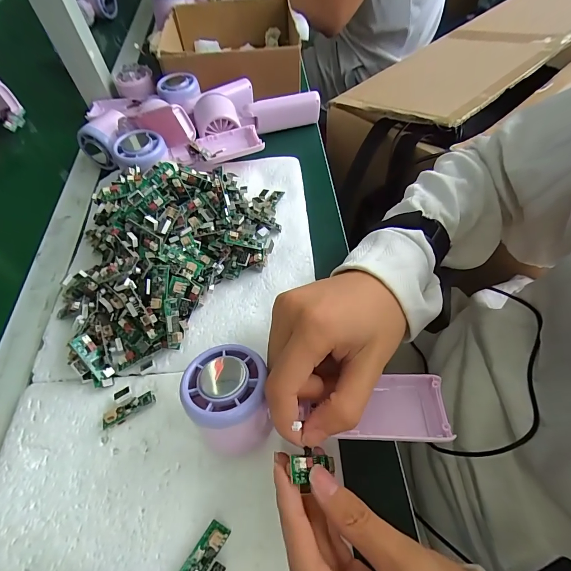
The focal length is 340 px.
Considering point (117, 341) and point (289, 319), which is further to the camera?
point (117, 341)

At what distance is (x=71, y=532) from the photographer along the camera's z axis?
0.22 meters

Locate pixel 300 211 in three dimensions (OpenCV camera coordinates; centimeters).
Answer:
(1.7, -8.3, 37.8)

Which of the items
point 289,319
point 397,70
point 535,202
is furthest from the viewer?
point 397,70

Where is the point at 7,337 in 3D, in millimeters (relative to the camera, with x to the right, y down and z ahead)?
(-263, 50, 320)

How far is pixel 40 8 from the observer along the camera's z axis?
0.40 m

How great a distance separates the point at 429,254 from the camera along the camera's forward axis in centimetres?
25.3

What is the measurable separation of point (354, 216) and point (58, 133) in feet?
1.71

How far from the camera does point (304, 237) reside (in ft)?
1.17

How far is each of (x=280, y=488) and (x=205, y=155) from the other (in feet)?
1.14

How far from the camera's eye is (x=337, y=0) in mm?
660

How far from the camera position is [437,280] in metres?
0.26

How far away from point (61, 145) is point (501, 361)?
0.71m

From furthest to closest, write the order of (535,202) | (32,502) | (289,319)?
(535,202)
(32,502)
(289,319)

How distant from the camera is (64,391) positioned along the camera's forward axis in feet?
0.90

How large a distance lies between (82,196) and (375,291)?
39.1 centimetres

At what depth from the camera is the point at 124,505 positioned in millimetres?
229

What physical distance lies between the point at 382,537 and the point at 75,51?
1.998 feet

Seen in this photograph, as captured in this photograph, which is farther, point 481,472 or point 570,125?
point 481,472

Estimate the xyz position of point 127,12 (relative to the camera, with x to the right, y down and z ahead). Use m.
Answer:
(-0.382, -0.661, 0.820)

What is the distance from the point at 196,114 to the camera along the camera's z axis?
44.9 centimetres

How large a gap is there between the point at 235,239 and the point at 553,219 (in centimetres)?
26.7

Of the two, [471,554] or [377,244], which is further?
[471,554]
